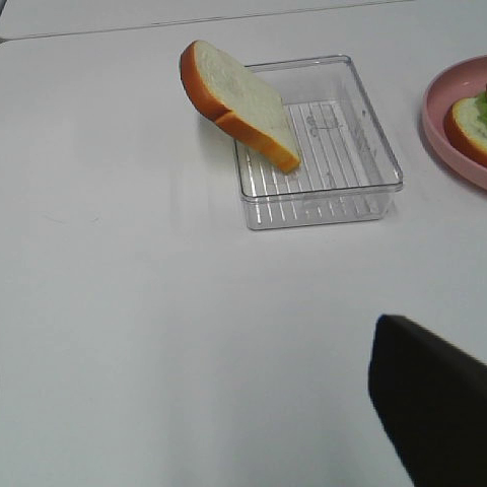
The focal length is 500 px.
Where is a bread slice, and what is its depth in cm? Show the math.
Position in the image: (225, 91)
Edge pixels: (181, 58), (297, 146)
Size in pixels = √((297 - 181)² + (146 - 58)²) = 146 px
Physical size ≈ 13.9 cm
Distance from the camera = focal length × physical size / size in pixels = 500 × 13.9 / 146 = 47.6 cm
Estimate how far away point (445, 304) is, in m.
0.385
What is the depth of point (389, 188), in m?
0.405
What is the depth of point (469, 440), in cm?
8.5
